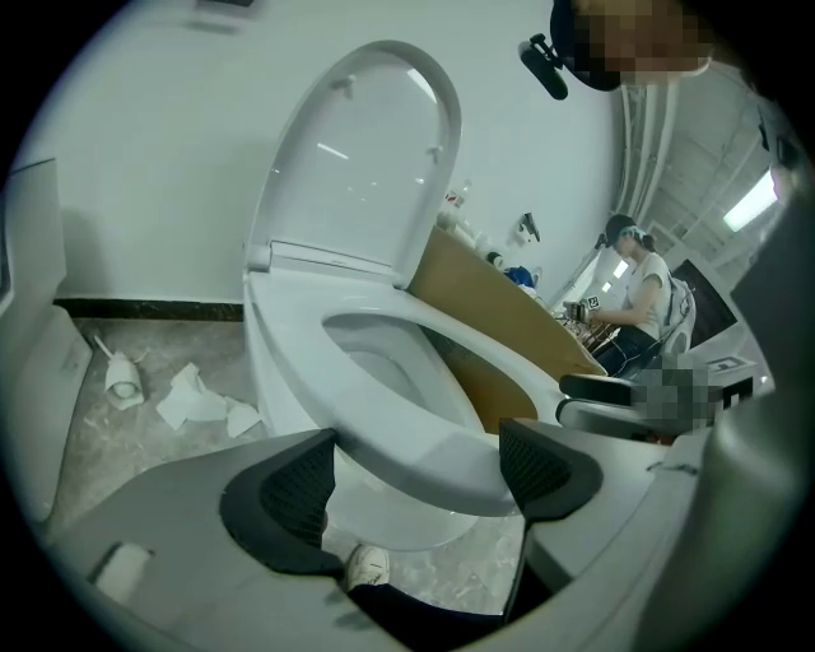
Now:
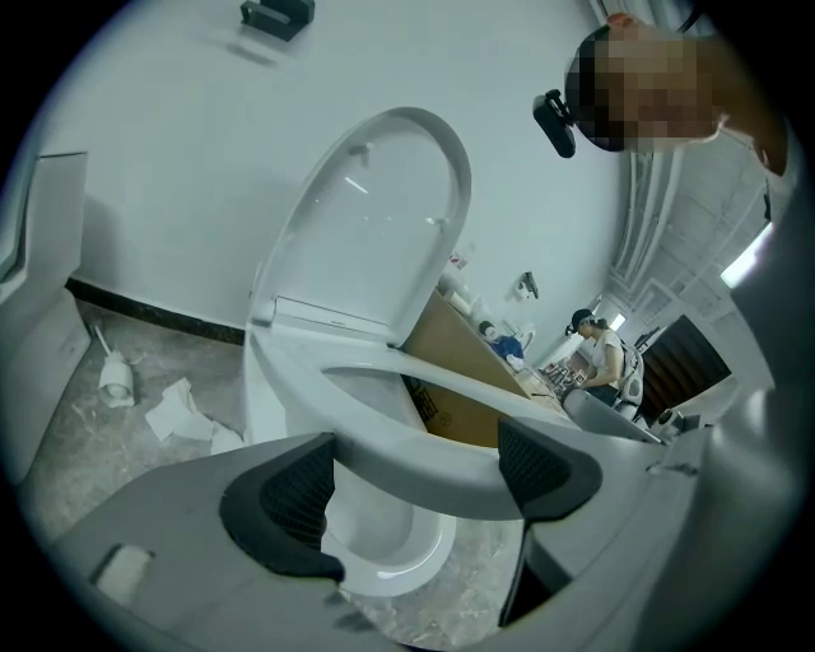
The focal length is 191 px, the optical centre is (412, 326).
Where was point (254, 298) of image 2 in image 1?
[247, 247]
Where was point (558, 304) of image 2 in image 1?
[562, 246]
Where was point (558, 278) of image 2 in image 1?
[558, 220]
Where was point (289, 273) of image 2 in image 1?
[282, 215]
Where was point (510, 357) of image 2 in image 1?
[522, 286]
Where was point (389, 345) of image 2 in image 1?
[395, 287]
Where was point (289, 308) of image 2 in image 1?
[286, 251]
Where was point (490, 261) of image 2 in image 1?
[488, 202]
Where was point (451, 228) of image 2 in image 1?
[444, 159]
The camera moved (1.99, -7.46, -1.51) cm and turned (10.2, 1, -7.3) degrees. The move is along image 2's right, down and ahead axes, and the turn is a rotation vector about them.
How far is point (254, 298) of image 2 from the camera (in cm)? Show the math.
Match in image 1: (247, 247)
Lens distortion: too large to triangulate
Depth by eye: about 27.6 cm
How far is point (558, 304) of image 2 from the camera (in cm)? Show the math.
Match in image 1: (562, 246)
Lens distortion: too large to triangulate
Depth by eye: about 191.6 cm
